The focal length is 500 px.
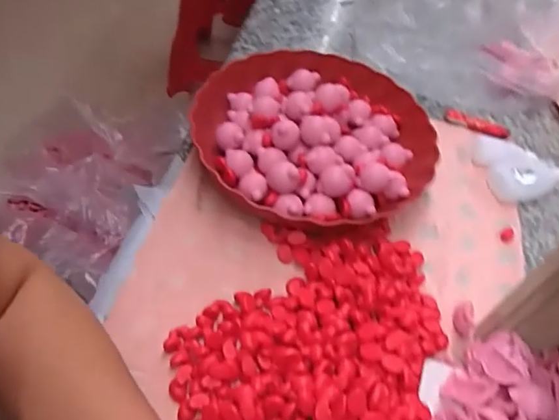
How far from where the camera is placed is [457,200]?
1.764ft

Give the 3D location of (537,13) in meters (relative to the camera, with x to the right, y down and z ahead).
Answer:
(0.302, -0.231, 0.604)

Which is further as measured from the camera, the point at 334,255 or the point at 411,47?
the point at 411,47

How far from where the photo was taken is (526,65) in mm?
655

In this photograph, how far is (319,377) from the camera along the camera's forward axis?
365 mm

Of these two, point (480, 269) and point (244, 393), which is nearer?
point (244, 393)

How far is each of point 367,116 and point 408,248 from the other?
16.5 centimetres

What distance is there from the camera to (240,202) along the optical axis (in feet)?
1.50

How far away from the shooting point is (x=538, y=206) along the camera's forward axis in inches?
21.36

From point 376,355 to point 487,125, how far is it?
0.35 m

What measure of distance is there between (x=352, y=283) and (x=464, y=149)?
0.25 m

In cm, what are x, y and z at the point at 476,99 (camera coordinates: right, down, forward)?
(24.8, -14.0, 64.5)

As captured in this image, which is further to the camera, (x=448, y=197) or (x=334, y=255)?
(x=448, y=197)

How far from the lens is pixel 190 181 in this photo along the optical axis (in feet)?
1.62

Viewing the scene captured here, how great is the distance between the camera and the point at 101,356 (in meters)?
0.33

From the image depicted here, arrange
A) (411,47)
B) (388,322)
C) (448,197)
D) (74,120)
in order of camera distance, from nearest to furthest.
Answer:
(388,322) → (448,197) → (411,47) → (74,120)

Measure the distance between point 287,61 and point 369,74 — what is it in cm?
9.6

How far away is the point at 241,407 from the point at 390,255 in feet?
0.63

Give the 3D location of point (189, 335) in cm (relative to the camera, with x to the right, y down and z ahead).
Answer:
(-7.1, 9.8, 38.8)

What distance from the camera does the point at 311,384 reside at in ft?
1.17

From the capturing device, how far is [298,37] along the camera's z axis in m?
0.68

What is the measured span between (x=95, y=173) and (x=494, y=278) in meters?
0.90

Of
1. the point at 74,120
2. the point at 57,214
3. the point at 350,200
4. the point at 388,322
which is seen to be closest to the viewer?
the point at 388,322
